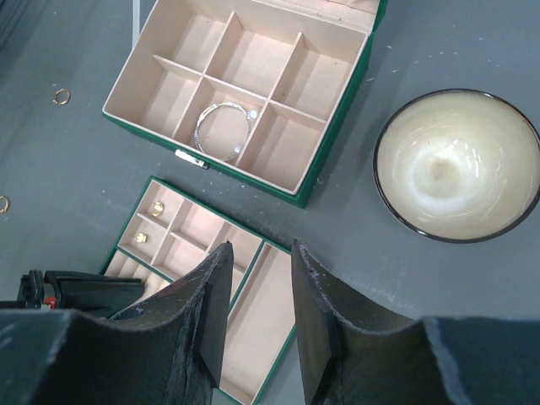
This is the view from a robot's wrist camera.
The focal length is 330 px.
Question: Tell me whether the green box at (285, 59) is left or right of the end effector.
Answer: Right

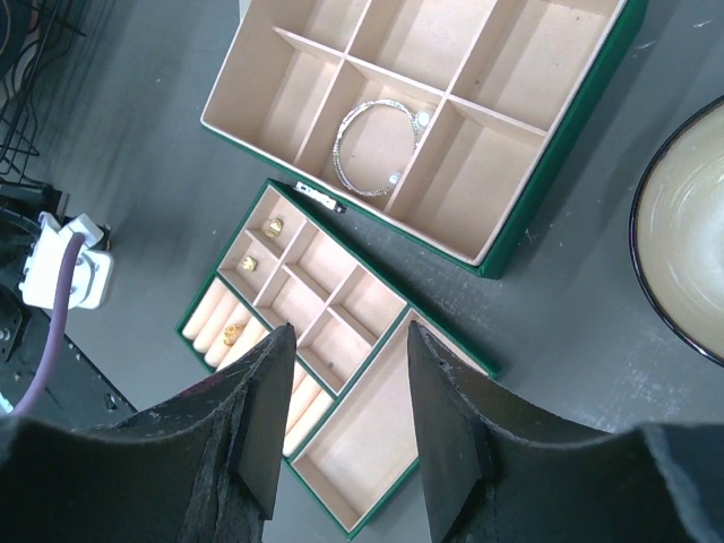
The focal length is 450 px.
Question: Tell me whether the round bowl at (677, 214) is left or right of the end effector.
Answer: Right

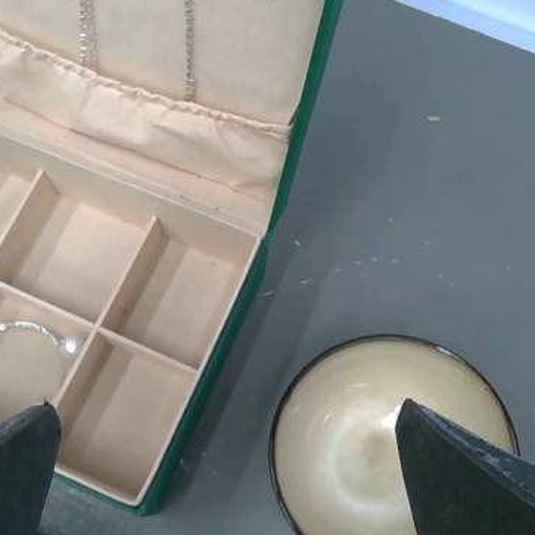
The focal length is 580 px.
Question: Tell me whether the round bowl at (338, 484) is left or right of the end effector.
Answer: Right

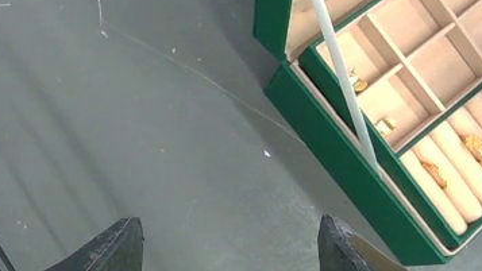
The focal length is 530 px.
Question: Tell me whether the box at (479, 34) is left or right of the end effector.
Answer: Right

